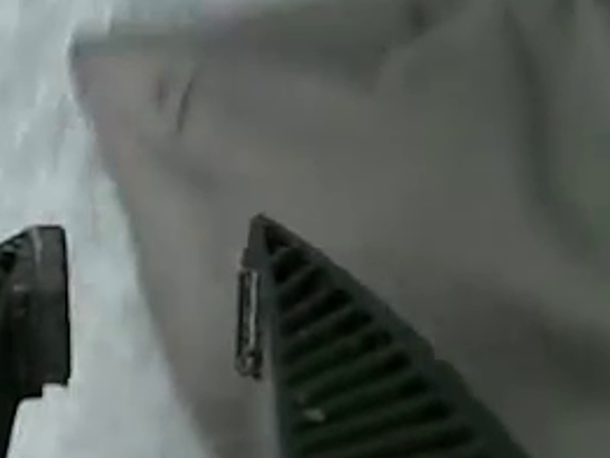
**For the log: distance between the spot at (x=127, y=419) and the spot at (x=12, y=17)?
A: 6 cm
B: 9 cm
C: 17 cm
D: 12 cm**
B

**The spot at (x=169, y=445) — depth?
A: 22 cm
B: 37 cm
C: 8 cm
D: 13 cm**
A

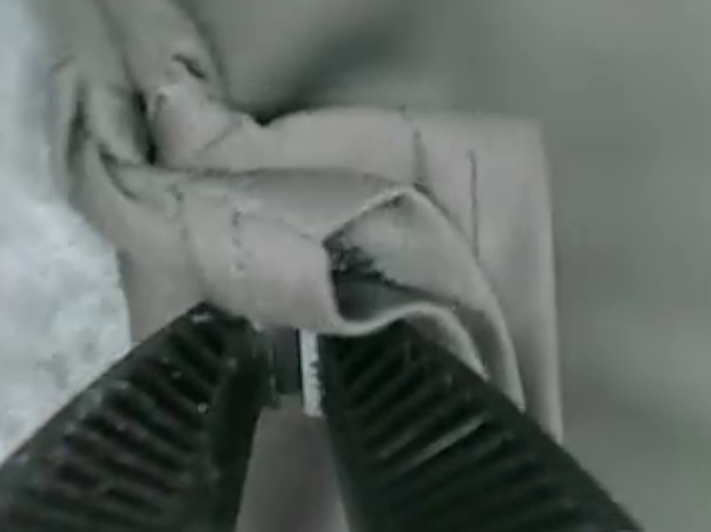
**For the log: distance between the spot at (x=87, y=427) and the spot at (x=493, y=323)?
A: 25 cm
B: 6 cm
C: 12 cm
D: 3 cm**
B

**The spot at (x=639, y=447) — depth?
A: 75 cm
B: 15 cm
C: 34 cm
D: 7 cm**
B

